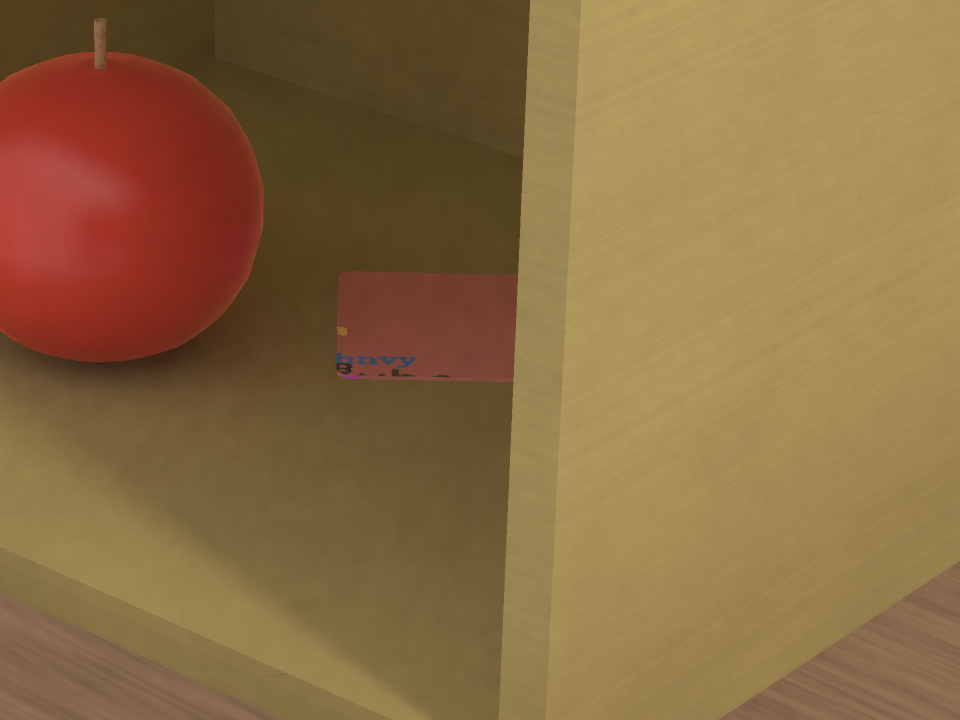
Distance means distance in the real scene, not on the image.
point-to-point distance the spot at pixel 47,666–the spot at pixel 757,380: 14.2 centimetres
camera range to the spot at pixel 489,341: 79.7 centimetres
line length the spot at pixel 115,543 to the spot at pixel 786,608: 12.8 centimetres
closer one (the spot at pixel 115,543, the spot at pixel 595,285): the spot at pixel 595,285
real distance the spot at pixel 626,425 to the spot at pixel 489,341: 17.6 centimetres
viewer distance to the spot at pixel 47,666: 68.6 centimetres
